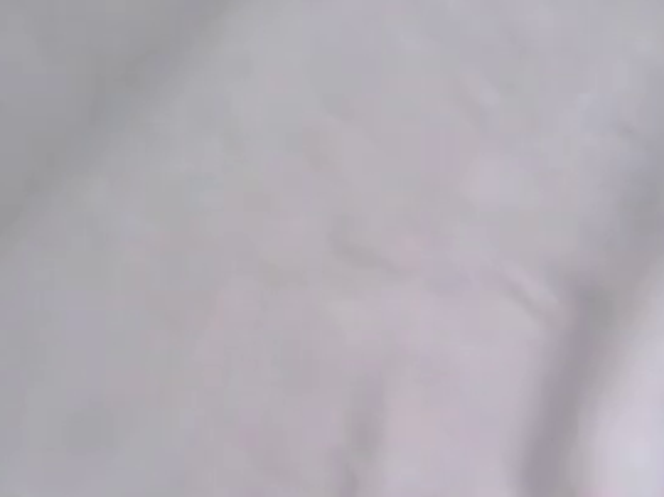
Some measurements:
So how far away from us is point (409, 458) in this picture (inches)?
8.8 inches
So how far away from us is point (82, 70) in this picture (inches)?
8.8 inches
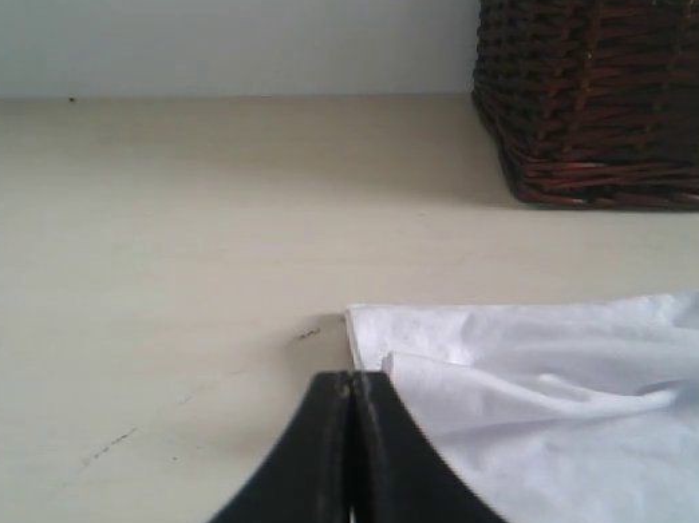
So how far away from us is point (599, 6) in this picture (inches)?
16.0 inches
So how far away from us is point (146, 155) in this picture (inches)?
22.6 inches
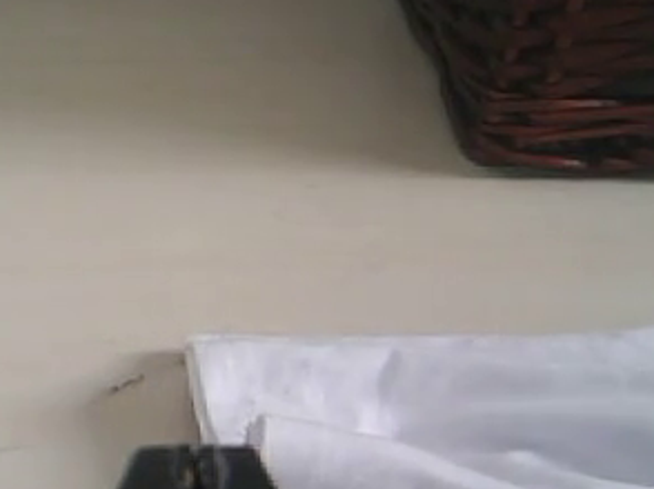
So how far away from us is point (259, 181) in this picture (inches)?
19.7 inches
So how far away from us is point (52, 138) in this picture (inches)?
20.5 inches
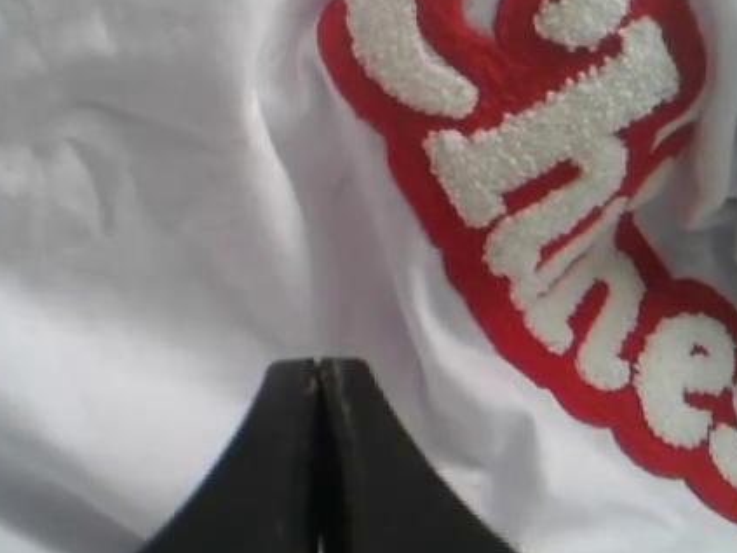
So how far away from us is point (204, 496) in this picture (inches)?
3.3 inches
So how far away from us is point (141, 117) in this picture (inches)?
9.0 inches
